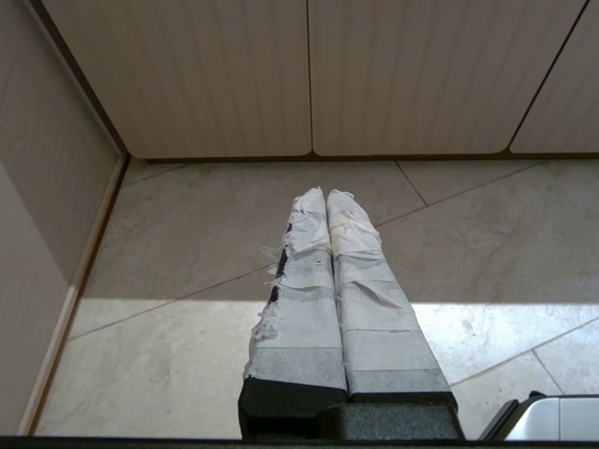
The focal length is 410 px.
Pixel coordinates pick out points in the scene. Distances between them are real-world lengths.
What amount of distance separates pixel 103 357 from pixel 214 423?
0.246 metres

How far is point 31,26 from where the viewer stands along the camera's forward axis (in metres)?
0.673

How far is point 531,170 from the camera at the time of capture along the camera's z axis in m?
0.923

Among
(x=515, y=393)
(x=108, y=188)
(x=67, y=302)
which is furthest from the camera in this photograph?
(x=108, y=188)

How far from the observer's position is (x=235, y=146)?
35.46 inches

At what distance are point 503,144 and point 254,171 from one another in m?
0.557

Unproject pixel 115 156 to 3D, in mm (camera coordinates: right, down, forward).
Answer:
(-442, -164, 954)

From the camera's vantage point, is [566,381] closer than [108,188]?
Yes

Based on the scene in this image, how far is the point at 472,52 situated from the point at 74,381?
2.960 ft

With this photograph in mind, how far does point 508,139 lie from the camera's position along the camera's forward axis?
863mm

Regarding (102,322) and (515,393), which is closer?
(515,393)

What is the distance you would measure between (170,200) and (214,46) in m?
0.379

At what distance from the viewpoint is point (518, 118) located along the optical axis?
80.9 centimetres

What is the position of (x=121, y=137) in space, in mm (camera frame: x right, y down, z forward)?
(-396, -193, 884)

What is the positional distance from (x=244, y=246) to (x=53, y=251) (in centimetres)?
35.9

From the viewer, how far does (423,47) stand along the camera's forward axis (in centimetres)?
68.1

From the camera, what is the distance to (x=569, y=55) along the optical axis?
686 mm

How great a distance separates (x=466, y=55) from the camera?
69.1 cm

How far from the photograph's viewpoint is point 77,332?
2.486ft

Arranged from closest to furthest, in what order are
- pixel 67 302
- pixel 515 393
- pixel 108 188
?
1. pixel 515 393
2. pixel 67 302
3. pixel 108 188

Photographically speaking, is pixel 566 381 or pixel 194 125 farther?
pixel 194 125

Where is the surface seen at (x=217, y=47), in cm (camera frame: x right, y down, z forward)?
(-14.2, -30.6, 69.2)

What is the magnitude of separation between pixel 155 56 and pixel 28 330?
1.715 feet
